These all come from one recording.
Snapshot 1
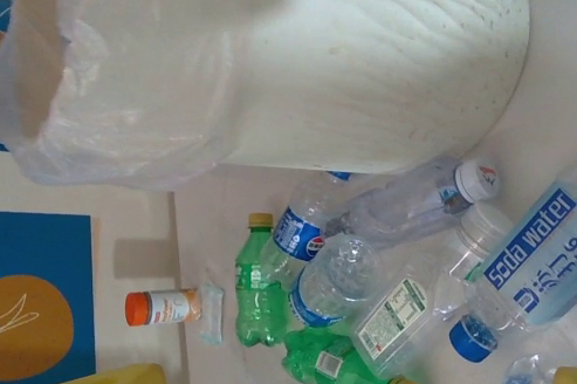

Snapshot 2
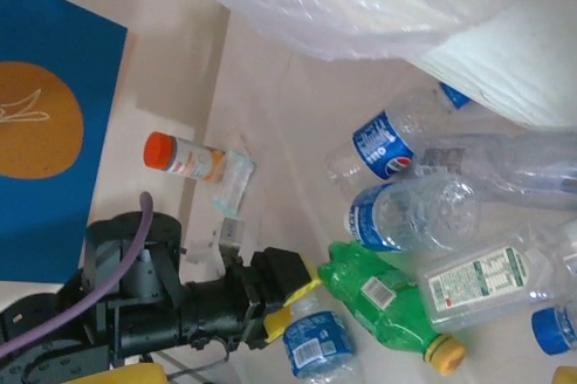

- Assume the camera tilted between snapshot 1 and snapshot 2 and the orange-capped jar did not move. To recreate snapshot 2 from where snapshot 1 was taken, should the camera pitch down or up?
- Down
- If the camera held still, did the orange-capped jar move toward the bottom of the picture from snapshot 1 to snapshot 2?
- No
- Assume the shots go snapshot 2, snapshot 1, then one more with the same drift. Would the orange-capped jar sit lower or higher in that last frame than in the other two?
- Lower
